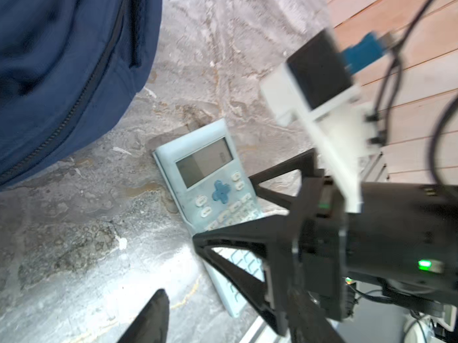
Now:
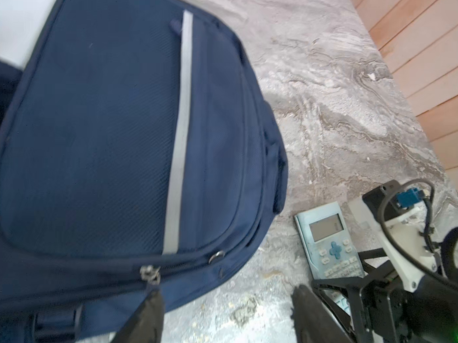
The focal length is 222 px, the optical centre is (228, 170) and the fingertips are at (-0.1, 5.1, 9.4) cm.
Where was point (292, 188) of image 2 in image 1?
[183, 66]
